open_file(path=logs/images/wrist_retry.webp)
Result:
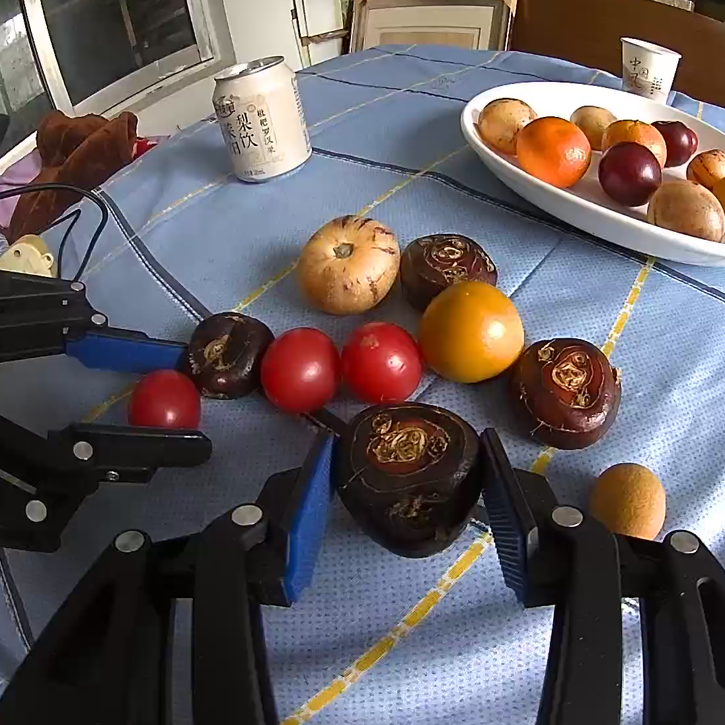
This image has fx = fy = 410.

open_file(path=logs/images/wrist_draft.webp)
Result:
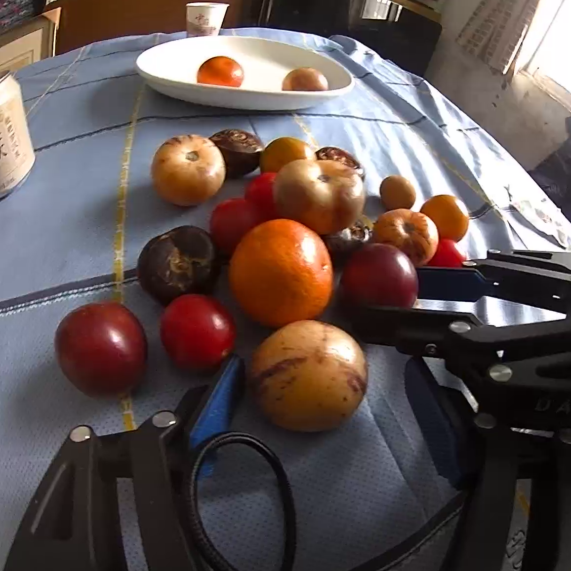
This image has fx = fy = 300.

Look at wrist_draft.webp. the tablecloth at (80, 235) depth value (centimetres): 13.4
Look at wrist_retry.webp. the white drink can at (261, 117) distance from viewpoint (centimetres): 24.1
